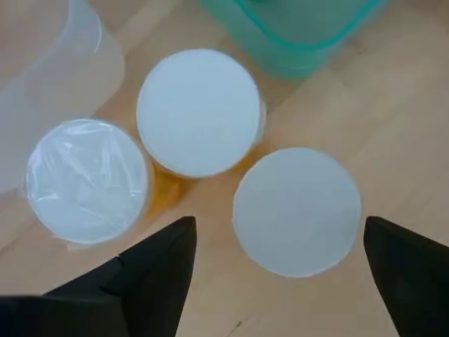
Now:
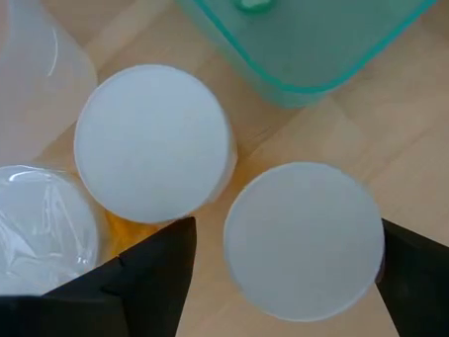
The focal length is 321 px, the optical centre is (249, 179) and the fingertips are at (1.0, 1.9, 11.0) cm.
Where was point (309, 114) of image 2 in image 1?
[311, 84]
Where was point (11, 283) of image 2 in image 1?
[78, 213]
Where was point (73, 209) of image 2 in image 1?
[128, 153]
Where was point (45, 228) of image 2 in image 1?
[105, 168]
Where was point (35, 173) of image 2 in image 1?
[97, 124]
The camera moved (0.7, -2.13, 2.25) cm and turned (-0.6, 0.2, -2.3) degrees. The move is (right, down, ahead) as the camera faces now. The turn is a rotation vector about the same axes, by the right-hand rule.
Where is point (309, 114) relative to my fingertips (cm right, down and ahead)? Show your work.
Match in image 1: (311, 84)
Lens distortion: small
With the camera's turn undone = (311, 84) rotated by (0.6, -0.2, 2.3) degrees = (314, 83)
Shift in y = 83 − 114 = -31 px
Pixels from centre = 83 − 179 = -96 px
Depth = (focal length × move down − pixels from centre × move ahead) / shift = (321 × (-2.13) − (-96) × 2.25) / (-31) = (-683.73 − (-216)) / (-31) = -467.73 / (-31) = 15.1 cm
Right of the camera = (x − centre x) × depth / focal length = (309 − 249) × 15.1 / 321 = 2.8 cm
Down from the camera = (y − centre y) × depth / focal length = (114 − 179) × 15.1 / 321 = -3.1 cm
Offset = (right, down, depth) − fingertips = (2.8, -3.1, 15.1) − (1.0, 1.9, 11.0) = (1.8, -5.0, 4.1) cm
Between the fingers? no
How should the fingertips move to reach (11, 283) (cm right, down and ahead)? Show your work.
Match in image 1: (78, 213)
Lens distortion: small
With the camera's turn undone = (78, 213) rotated by (0.6, -0.2, 2.3) degrees = (76, 203)
Shift in y = 203 − 283 = -80 px
Pixels from centre = 203 − 179 = 24 px
Depth = (focal length × move down − pixels from centre × move ahead) / shift = (321 × (-2.13) − 24 × 2.25) / (-80) = (-683.73 − 54) / (-80) = -737.73 / (-80) = 9.2 cm
Right of the camera = (x − centre x) × depth / focal length = (11 − 249) × 9.2 / 321 = -6.8 cm
Down from the camera = (y − centre y) × depth / focal length = (283 − 179) × 9.2 / 321 = 3.0 cm
Offset = (right, down, depth) − fingertips = (-6.8, 3.0, 9.2) − (1.0, 1.9, 11.0) = (-7.8, 1.1, -1.8) cm
Between the fingers? no
